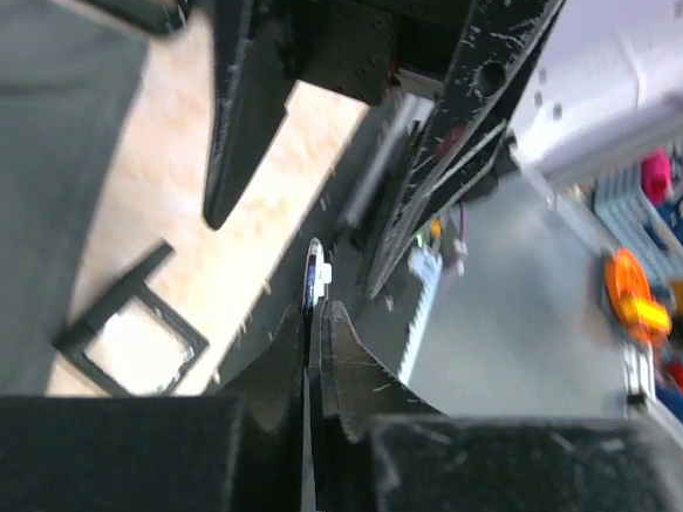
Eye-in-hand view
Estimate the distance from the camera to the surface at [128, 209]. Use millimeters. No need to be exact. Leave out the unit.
368

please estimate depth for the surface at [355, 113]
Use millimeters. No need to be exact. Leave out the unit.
587

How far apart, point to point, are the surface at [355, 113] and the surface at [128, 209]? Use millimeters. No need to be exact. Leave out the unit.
310

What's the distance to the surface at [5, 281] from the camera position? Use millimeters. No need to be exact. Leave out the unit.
299

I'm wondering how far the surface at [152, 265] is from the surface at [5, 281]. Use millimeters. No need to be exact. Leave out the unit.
93

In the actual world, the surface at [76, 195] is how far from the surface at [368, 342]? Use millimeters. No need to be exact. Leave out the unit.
272

